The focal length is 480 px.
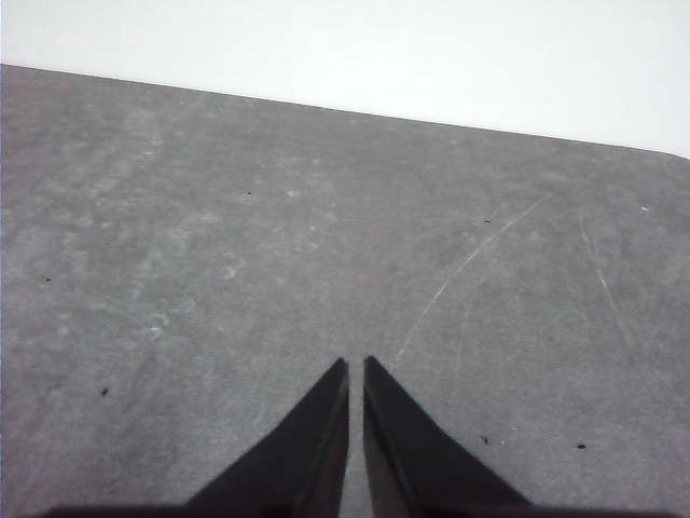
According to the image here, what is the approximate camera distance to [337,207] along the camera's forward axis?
0.45 m

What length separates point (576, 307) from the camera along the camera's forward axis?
0.37 meters

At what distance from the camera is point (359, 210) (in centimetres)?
44.6

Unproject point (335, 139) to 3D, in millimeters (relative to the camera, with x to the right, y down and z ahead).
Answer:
(-22, -142, 588)

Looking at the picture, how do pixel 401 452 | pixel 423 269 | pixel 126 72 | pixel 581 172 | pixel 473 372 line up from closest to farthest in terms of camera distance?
pixel 401 452 → pixel 473 372 → pixel 423 269 → pixel 581 172 → pixel 126 72

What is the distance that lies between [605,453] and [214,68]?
2.030ft

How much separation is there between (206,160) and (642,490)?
1.439 ft

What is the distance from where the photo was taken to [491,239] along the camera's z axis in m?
0.44

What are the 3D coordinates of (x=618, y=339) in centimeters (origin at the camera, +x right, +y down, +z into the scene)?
(18.6, 5.8, 34.4)

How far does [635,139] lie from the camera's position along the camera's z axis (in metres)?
0.70

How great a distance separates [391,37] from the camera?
2.046 feet

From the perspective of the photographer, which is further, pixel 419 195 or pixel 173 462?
pixel 419 195

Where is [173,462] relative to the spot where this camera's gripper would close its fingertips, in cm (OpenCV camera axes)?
(-8.3, 6.4, 9.9)

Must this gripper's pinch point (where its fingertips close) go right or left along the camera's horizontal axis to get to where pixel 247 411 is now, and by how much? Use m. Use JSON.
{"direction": "left", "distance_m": 0.056}

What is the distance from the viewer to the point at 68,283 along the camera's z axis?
1.017 ft

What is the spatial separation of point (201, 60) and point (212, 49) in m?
0.02

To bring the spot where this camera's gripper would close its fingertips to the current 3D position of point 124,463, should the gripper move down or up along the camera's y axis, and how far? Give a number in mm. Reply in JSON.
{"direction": "down", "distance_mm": 63}

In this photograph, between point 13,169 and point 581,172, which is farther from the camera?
point 581,172

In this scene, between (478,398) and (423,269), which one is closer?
(478,398)

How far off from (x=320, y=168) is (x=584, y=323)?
0.960 ft

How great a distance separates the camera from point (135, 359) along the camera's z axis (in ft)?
0.88

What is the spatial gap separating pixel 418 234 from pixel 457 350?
0.14m

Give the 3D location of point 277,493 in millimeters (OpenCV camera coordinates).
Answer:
(-11, 33, 69)

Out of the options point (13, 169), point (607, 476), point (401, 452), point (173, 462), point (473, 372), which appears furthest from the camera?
point (13, 169)

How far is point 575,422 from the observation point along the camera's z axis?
27.6cm

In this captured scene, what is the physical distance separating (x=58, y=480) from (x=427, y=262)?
276 mm

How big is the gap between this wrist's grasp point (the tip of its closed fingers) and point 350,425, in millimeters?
143
